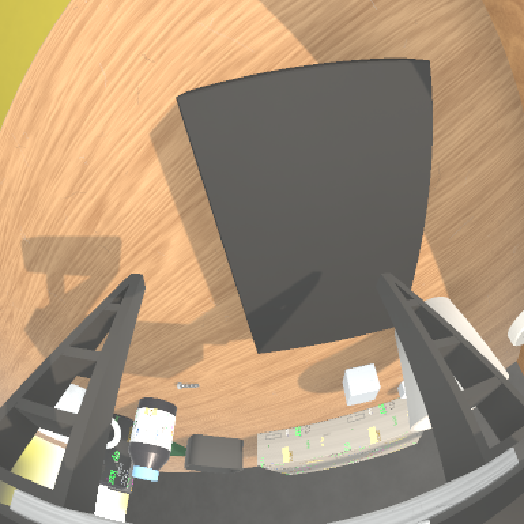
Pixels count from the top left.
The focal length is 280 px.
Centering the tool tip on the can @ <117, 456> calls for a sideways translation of 170mm to the left.
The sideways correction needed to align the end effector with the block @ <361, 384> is 117mm to the right.
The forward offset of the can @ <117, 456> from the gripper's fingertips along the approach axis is 5mm.
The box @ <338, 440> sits 367mm from the gripper's fingertips.
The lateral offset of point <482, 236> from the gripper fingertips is 177mm to the right.
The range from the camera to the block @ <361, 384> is 223mm.
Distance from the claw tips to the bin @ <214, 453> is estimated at 424mm.
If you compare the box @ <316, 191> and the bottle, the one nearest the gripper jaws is the box.
